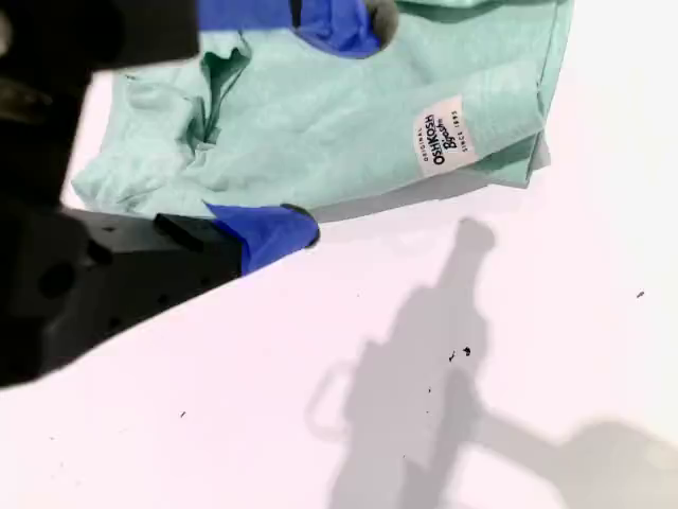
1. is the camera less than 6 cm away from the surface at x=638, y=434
No
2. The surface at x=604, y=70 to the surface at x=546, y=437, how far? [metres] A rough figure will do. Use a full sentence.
A string stretched from the surface at x=604, y=70 to the surface at x=546, y=437 would measure 0.12 m.
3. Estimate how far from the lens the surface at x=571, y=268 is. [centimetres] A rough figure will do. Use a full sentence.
From where the picture was taken, the surface at x=571, y=268 is about 14 cm away.
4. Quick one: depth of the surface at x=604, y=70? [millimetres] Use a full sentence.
Along the camera's viewing axis, the surface at x=604, y=70 is 125 mm out.
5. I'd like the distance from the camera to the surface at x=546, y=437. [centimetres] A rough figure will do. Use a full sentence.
From where the picture was taken, the surface at x=546, y=437 is about 15 cm away.
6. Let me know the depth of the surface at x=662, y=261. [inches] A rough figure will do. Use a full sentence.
The z-distance from the camera to the surface at x=662, y=261 is 5 in.
